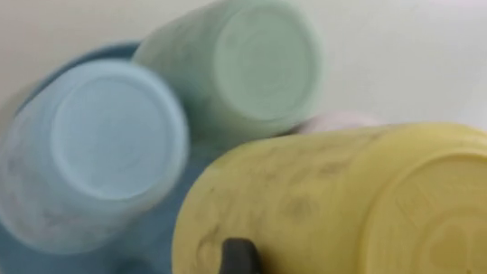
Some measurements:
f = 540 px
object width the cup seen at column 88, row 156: 6.1 centimetres
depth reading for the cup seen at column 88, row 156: 18.5 centimetres
